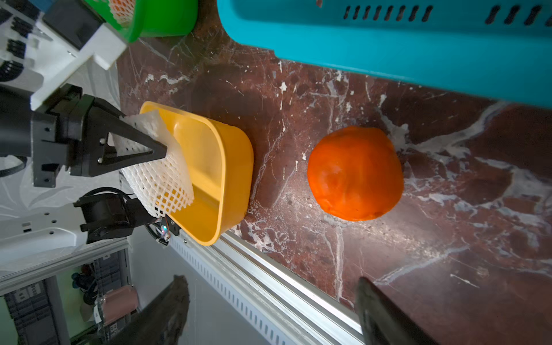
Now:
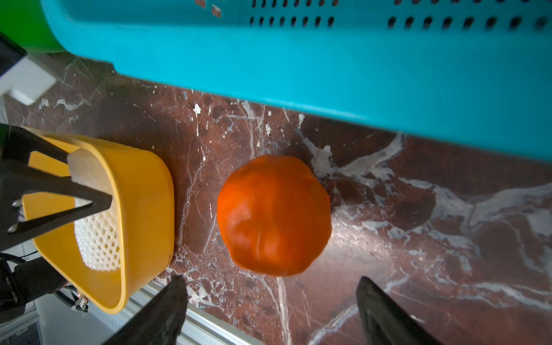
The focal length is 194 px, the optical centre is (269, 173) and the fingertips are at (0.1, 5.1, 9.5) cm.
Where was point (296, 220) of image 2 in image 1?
[378, 175]
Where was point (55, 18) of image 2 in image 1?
[226, 17]
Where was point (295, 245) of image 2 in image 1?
[374, 194]
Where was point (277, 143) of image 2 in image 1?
[355, 120]
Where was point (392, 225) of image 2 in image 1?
[460, 199]
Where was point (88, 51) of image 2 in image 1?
[251, 41]
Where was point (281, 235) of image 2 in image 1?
[364, 184]
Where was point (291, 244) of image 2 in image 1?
[371, 192]
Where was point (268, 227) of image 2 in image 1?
[354, 177]
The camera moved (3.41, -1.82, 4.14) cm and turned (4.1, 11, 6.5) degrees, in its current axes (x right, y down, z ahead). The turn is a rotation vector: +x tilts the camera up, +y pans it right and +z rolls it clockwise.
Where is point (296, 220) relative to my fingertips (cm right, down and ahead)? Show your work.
In image 1: (378, 175)
Lens distortion: small
Without the rotation = (378, 175) rotated by (-4.1, -11, -6.5) degrees = (334, 179)
Disparity in y = 179 - 220 = -41 px
Pixels from centre = 179 - 173 = 6 px
Depth = (focal length * move down - pixels from centre * move ahead) / disparity = (194 * (-1.82) - 6 * 4.14) / (-41) = (-353.08 - 24.84) / (-41) = -377.92 / (-41) = 9.2 cm
Right of the camera = (x - centre x) * depth / focal length = (296 - 269) * 9.2 / 194 = 1.3 cm
Down from the camera = (y - centre y) * depth / focal length = (220 - 173) * 9.2 / 194 = 2.2 cm
Offset = (right, down, depth) - fingertips = (1.3, 2.2, 9.2) - (0.1, 5.1, 9.5) = (1.2, -2.9, -0.3) cm
Would closing now pinch that exact spot? no
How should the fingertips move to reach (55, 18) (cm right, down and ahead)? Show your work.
In image 1: (226, 17)
Lens distortion: small
Without the rotation = (226, 17) rotated by (-4.1, -11, -6.5) degrees = (171, 37)
Disparity in x = 171 - 55 = 116 px
Pixels from centre = 171 - 269 = -98 px
Depth = (focal length * move right - pixels from centre * move ahead) / disparity = (194 * 3.41 - (-98) * 4.14) / 116 = (661.54 - (-405.72)) / 116 = 1067.26 / 116 = 9.2 cm
Right of the camera ~ -10.2 cm
Down from the camera ~ -6.9 cm
Offset = (right, down, depth) - fingertips = (-10.2, -6.9, 9.2) - (0.1, 5.1, 9.5) = (-10.3, -12.0, -0.3) cm
Would closing now pinch that exact spot? no
